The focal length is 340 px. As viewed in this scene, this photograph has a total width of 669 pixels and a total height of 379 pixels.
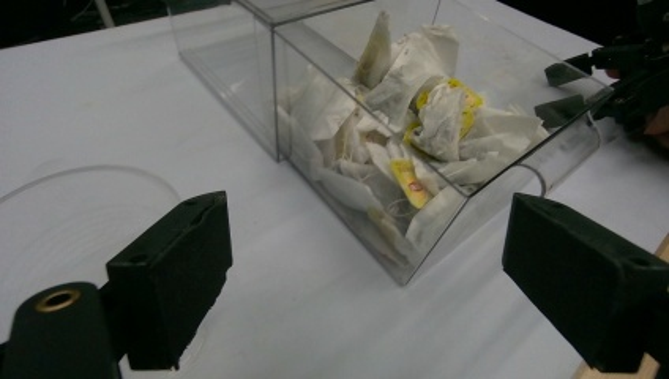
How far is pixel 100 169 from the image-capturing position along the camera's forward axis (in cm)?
25.0

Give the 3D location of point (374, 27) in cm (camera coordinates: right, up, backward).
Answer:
(2.9, 11.9, -25.1)

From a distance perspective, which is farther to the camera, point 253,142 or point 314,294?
point 253,142

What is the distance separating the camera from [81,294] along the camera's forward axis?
0.060 m

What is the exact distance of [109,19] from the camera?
1.463 metres

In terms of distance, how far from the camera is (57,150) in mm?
258

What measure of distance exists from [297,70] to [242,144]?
0.104m

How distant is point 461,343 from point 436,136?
12.2 centimetres

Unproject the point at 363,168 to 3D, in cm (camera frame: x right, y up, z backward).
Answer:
(1.7, 1.3, -20.7)

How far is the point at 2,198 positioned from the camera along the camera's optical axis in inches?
8.94

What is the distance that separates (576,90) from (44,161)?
370 millimetres

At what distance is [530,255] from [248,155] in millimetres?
227

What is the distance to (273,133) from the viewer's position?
251 millimetres

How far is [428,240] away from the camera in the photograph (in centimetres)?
17.8

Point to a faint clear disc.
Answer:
(70, 207)

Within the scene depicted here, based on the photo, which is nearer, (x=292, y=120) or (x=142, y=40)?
(x=292, y=120)

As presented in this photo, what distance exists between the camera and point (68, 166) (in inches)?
9.82

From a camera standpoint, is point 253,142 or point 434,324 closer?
point 434,324
